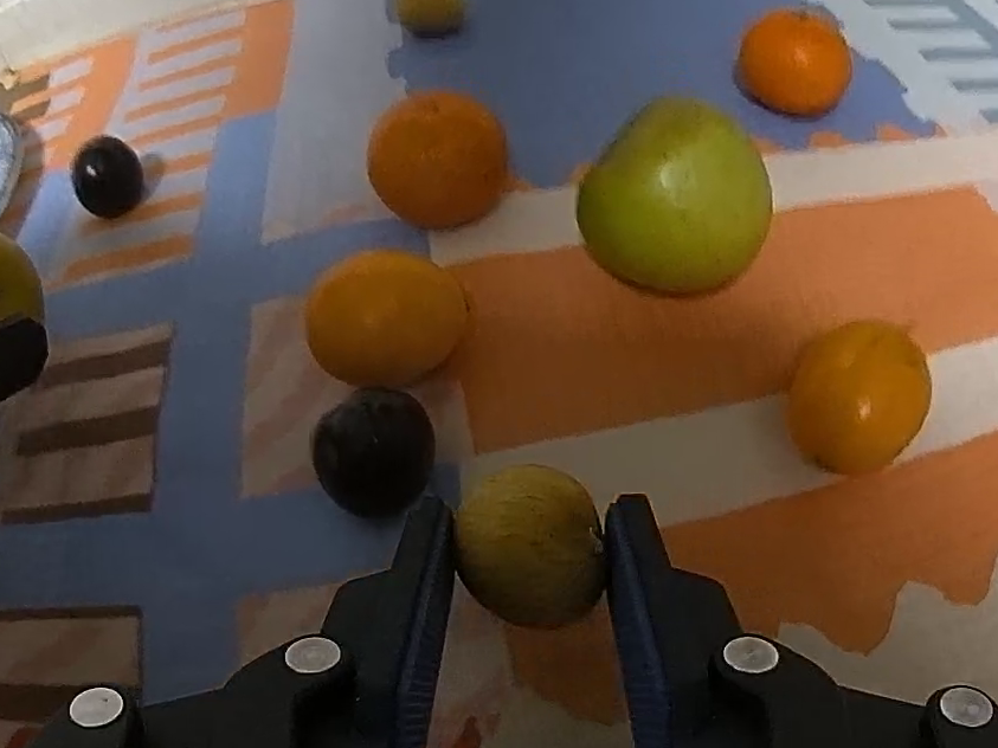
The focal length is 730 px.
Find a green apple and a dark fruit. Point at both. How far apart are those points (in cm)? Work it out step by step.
Green apple: pixel (678, 198), depth: about 16.2 cm
Dark fruit: pixel (375, 449), depth: about 14.2 cm
Offset in the image plane: about 8.4 cm
Depth offset = 16.2 - 14.2 = 2.0 cm
Straight-line distance = sqrt(offset in the image plane^2 + depth offset^2) = sqrt(8.4^2 + 2.0^2) = 8.6 cm
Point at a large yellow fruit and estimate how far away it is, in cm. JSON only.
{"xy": [527, 523], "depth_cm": 10.8}
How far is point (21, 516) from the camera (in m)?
0.158
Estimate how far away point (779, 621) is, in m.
0.134
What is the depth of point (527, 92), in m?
0.258
